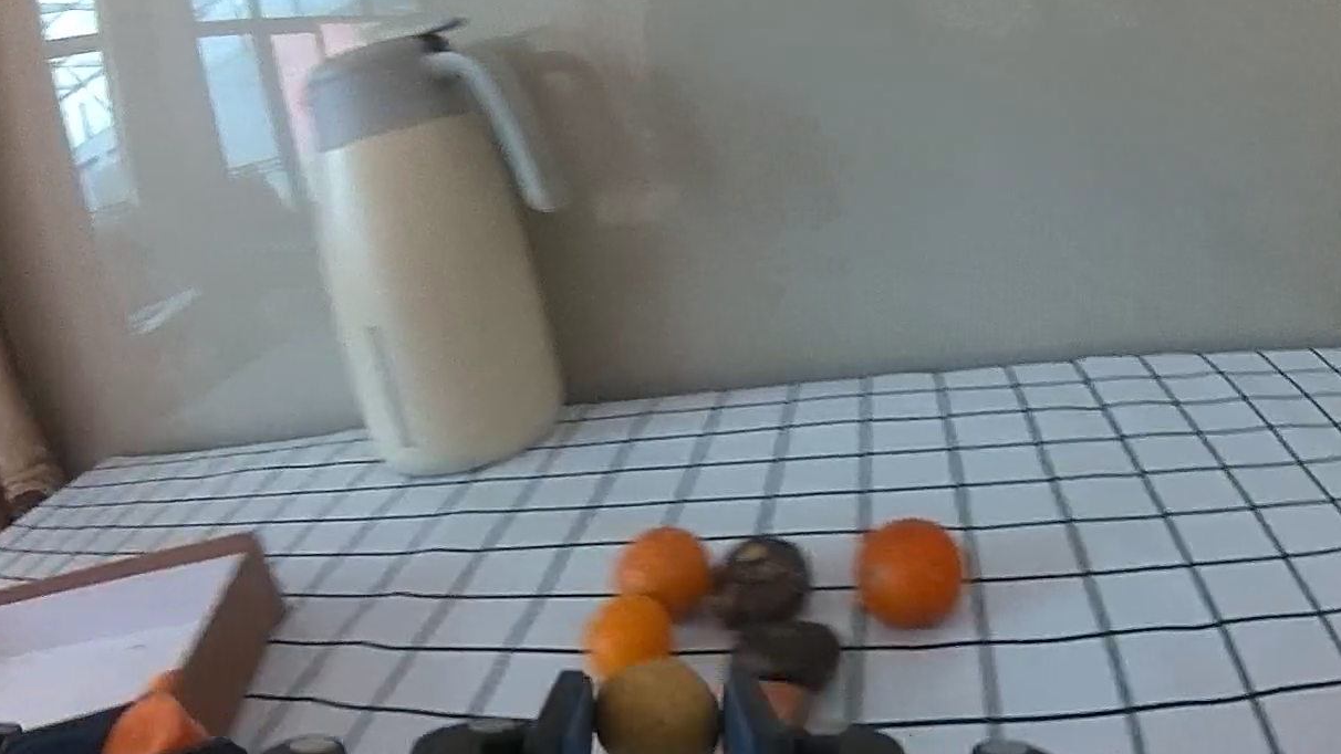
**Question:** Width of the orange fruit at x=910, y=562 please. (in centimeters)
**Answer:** 4.0

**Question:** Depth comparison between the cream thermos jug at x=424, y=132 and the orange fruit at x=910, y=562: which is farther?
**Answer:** cream thermos jug

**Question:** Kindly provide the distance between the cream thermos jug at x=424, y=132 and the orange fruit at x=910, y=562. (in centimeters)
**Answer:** 36.0

